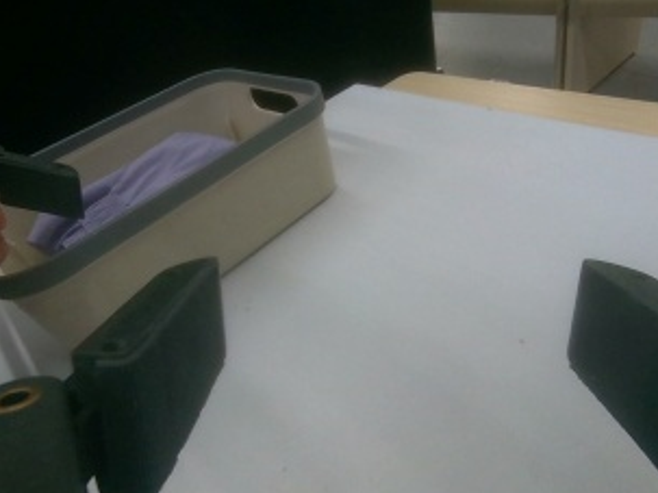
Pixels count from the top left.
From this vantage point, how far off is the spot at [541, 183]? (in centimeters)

35.7 cm

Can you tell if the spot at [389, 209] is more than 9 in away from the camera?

yes

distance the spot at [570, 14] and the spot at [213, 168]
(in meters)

1.623 m

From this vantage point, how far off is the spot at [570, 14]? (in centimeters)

150.0 cm

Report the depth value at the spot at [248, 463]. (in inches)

9.6 in

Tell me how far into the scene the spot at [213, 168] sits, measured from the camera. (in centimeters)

32.2 cm

